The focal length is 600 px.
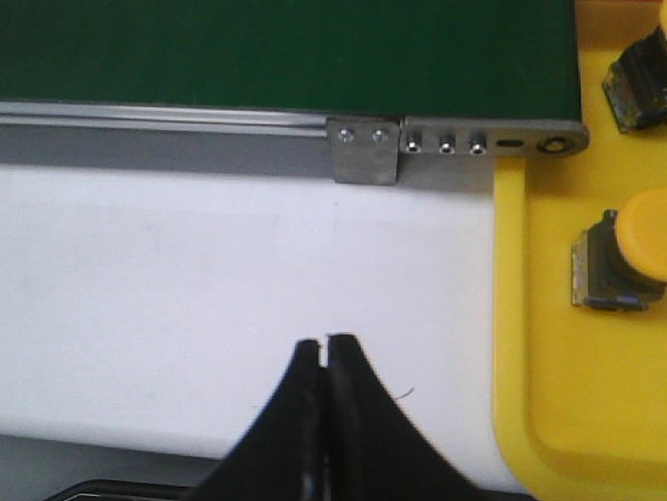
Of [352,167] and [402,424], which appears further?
[352,167]

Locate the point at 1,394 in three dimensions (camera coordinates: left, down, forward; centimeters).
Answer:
(16.8, 7.2, 30.6)

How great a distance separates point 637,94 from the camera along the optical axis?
0.988 feet

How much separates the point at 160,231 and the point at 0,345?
0.10 metres

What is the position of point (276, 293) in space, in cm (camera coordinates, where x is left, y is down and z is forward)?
(3.0, 2.2, 31.3)

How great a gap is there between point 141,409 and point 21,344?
2.91 inches

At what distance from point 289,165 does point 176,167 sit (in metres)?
0.06

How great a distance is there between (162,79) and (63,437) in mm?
182

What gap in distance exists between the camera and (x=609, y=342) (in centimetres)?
29.5

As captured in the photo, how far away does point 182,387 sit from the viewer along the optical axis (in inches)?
11.90

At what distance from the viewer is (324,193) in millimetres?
327

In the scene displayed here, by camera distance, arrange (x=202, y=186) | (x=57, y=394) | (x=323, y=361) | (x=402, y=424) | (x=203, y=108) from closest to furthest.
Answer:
1. (x=402, y=424)
2. (x=323, y=361)
3. (x=203, y=108)
4. (x=57, y=394)
5. (x=202, y=186)

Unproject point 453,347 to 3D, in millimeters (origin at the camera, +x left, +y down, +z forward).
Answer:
(-59, 48, 300)

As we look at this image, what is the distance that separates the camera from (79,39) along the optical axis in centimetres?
27.8

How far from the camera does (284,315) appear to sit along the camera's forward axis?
310 mm

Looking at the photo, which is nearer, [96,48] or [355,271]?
[96,48]

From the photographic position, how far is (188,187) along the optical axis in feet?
1.09

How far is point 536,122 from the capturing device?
25.7 cm

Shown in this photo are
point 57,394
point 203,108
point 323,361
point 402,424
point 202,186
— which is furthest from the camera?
point 202,186

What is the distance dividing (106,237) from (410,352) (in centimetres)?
17.4

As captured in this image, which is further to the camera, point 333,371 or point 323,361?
point 323,361

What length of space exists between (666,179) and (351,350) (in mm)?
277

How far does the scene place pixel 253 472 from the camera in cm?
7.2
